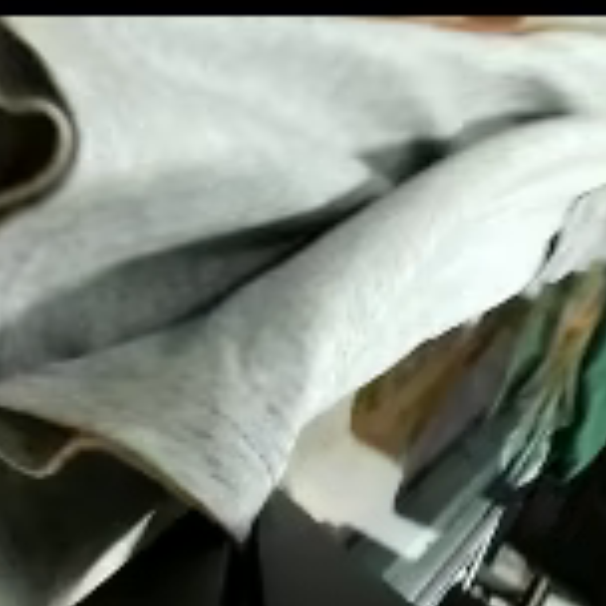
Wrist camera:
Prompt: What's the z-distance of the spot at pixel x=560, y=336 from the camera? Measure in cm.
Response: 82 centimetres

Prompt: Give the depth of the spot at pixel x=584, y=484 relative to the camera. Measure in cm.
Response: 172 centimetres

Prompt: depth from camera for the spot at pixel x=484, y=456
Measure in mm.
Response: 796 millimetres

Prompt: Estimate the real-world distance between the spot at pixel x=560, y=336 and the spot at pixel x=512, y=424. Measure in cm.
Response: 9 centimetres

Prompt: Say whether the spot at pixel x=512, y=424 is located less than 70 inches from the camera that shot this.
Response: Yes

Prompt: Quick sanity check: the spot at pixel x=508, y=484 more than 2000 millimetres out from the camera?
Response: No

